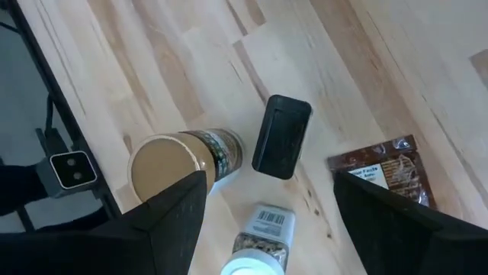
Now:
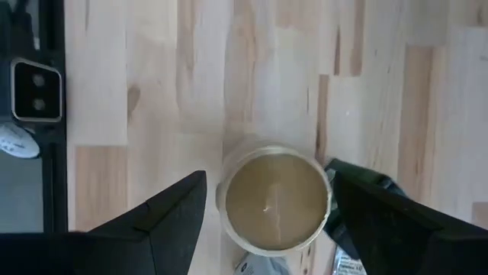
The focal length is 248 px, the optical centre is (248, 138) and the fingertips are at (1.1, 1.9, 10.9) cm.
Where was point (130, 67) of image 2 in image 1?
[117, 124]
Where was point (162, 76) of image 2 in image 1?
[135, 117]
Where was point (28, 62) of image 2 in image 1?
[59, 154]
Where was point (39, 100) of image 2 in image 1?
[76, 173]
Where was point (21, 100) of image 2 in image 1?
[64, 177]
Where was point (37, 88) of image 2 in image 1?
[72, 167]
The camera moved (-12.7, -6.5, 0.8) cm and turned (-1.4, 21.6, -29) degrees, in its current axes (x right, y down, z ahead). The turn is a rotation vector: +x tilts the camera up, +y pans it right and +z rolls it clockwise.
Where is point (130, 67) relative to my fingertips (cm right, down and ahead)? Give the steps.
In image 1: (117, 124)
Lens distortion: small
With the camera's turn undone = (117, 124) rotated by (1.4, -21.6, 29) degrees = (0, 1)
Disparity in x = 0 - 130 = -130 px
Pixels from centre = 0 - 248 = -248 px
Depth = (focal length * move right - pixels from centre * move ahead) / disparity = (248 * (-12.7) - (-248) * 0.8) / (-130) = (-3149.6 - (-198.4)) / (-130) = -2951.2 / (-130) = 22.7 cm
Right of the camera = (x - centre x) * depth / focal length = (130 - 248) * 22.7 / 248 = -10.8 cm
Down from the camera = (y - centre y) * depth / focal length = (67 - 138) * 22.7 / 248 = -6.5 cm
From the fingertips = (right, down, depth) - fingertips = (-10.8, -6.5, 22.7) - (1.1, 1.9, 10.9) = (-11.9, -8.4, 11.8) cm
If I closed now, would that point be between the fingertips? no
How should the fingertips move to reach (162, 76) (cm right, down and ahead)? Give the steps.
In image 1: (135, 117)
Lens distortion: small
With the camera's turn undone = (135, 117) rotated by (1.4, -21.6, 29) degrees = (32, 9)
Disparity in x = 32 - 162 = -130 px
Pixels from centre = 32 - 248 = -216 px
Depth = (focal length * move right - pixels from centre * move ahead) / disparity = (248 * (-12.7) - (-216) * 0.8) / (-130) = (-3149.6 - (-172.8)) / (-130) = -2976.8 / (-130) = 22.9 cm
Right of the camera = (x - centre x) * depth / focal length = (162 - 248) * 22.9 / 248 = -7.9 cm
Down from the camera = (y - centre y) * depth / focal length = (76 - 138) * 22.9 / 248 = -5.7 cm
From the fingertips = (right, down, depth) - fingertips = (-7.9, -5.7, 22.9) - (1.1, 1.9, 10.9) = (-9.0, -7.6, 12.0) cm
If I closed now, would that point be between the fingertips? no
